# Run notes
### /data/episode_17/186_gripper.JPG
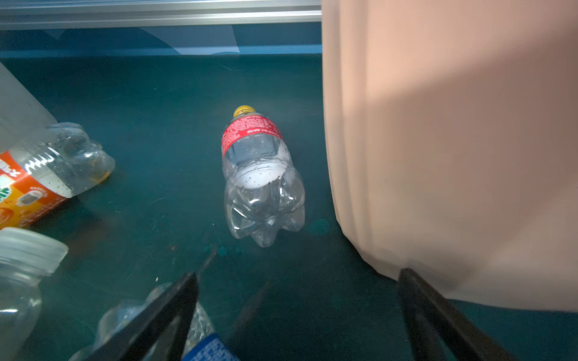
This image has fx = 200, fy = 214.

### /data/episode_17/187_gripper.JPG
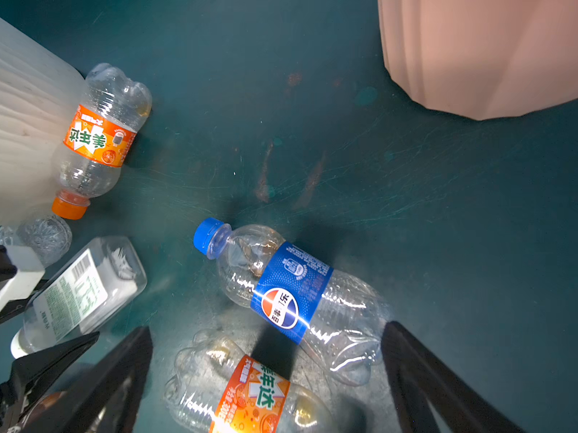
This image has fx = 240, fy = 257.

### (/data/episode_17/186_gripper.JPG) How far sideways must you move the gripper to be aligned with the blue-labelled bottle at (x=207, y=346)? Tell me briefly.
I'd say 0.041 m left.

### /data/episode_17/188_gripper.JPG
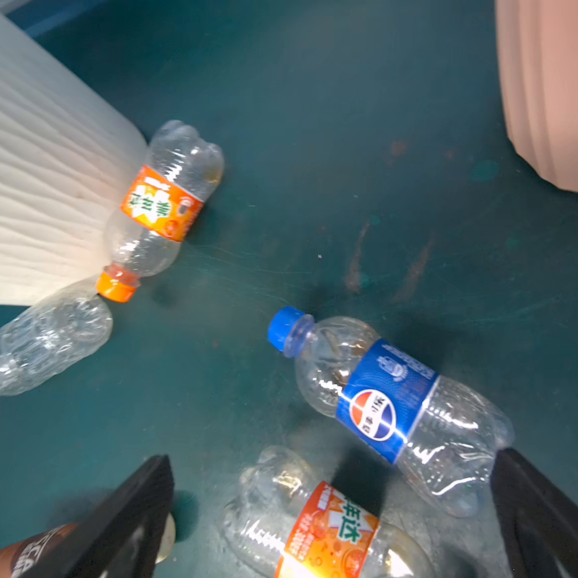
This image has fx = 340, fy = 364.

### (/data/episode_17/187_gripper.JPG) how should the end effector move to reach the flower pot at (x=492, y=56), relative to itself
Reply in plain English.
0.108 m right, 0.091 m up and 0.064 m forward in the gripper frame.

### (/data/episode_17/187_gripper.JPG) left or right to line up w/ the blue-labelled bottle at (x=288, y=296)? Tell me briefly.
The blue-labelled bottle at (x=288, y=296)? right.

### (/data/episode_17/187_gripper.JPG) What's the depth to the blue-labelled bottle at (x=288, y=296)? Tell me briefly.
Estimated at 0.162 m.

